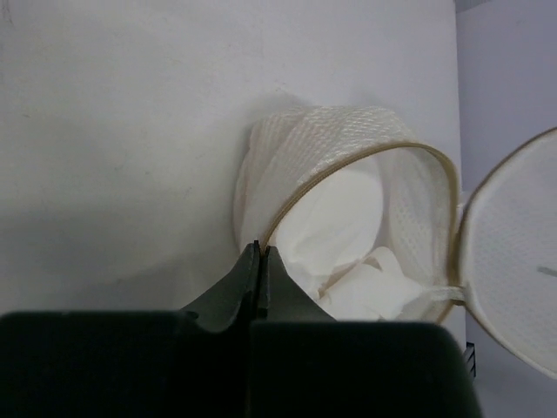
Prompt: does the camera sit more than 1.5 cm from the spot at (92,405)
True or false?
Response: True.

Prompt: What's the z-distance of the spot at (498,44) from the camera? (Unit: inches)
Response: Around 26.8 in.

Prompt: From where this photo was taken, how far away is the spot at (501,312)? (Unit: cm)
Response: Around 21.9 cm.

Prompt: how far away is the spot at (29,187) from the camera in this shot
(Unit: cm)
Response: Around 13.8 cm.

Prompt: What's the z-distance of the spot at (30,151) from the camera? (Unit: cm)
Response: Around 13.9 cm.

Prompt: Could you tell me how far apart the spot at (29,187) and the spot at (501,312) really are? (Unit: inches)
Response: Around 10.7 in.

